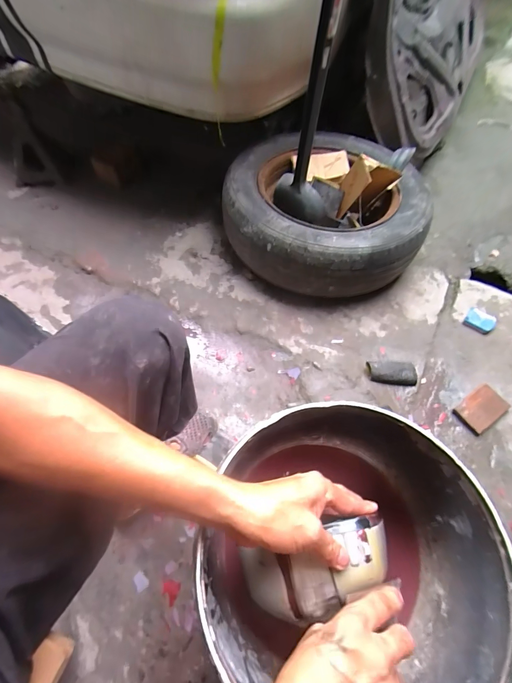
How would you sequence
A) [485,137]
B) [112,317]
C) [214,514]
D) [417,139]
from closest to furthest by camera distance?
[214,514], [112,317], [417,139], [485,137]

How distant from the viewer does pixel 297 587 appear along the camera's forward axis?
32.6cm

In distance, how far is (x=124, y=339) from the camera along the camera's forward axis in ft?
1.03

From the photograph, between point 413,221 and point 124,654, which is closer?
point 124,654

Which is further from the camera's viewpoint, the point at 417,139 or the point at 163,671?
the point at 417,139

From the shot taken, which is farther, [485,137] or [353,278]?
[485,137]

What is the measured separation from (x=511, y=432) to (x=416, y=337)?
0.972 ft

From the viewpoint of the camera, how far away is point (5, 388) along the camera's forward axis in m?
0.26

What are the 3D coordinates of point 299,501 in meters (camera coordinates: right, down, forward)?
(0.040, 0.146, 0.296)

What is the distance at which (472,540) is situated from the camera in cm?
36.0

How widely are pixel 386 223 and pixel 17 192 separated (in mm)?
1195

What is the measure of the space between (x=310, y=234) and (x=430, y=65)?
32.70 inches

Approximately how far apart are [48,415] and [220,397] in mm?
540

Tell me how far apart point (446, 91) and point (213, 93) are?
0.94 m

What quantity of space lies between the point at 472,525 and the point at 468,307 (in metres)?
0.72

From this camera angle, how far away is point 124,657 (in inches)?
21.06

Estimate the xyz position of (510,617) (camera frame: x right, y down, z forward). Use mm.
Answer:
(232, 252, 296)

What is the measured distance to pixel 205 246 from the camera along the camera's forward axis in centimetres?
104.2

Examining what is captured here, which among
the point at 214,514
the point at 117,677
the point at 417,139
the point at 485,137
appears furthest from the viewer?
the point at 485,137

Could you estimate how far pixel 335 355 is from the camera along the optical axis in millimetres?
807

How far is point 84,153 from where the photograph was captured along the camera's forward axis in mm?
1148

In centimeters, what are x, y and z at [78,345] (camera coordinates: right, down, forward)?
(-17.3, 0.4, 31.7)

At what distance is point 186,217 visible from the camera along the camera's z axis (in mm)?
1319
